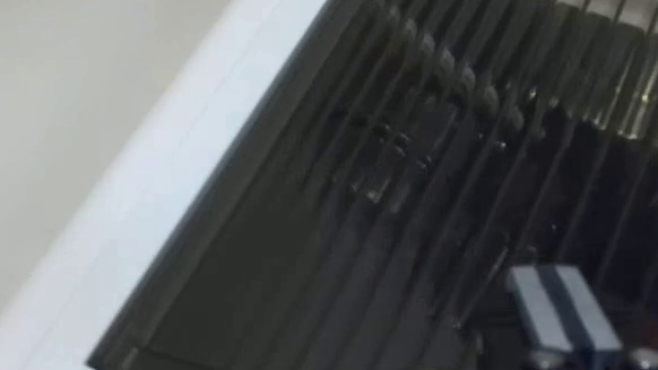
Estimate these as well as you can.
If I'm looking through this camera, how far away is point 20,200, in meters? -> 0.664 m
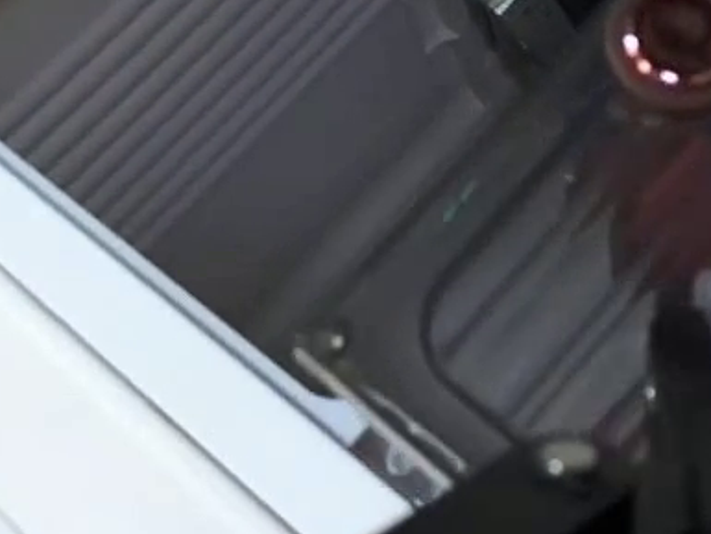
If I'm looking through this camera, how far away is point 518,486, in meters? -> 0.115 m
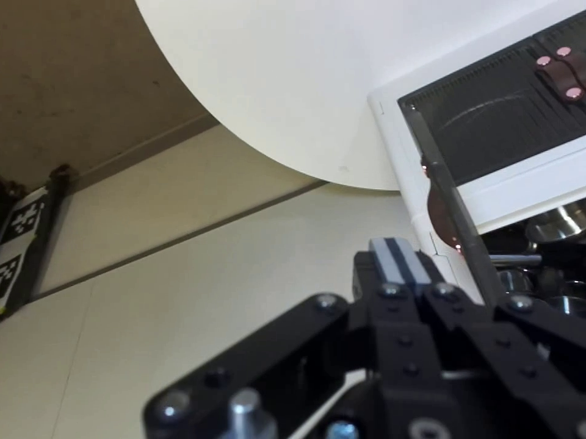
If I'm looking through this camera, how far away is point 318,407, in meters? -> 0.117 m
